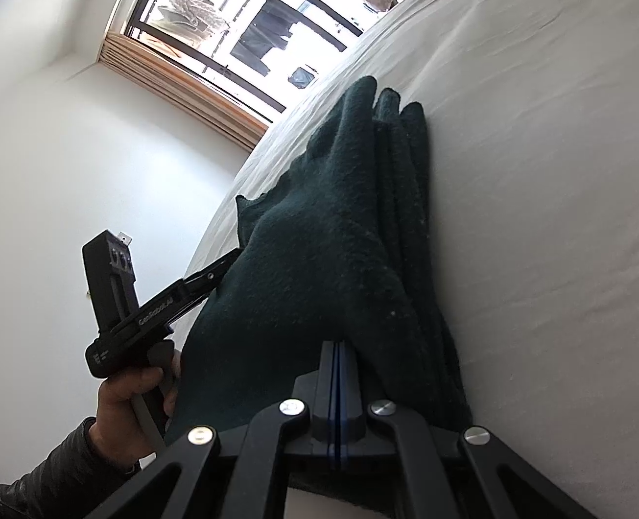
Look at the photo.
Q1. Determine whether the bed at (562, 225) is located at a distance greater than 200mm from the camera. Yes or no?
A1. No.

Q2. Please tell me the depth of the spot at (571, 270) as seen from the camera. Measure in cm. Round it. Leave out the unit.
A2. 7

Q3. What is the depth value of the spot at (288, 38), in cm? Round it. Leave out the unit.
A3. 210

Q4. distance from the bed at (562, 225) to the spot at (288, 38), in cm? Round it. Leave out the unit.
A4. 279

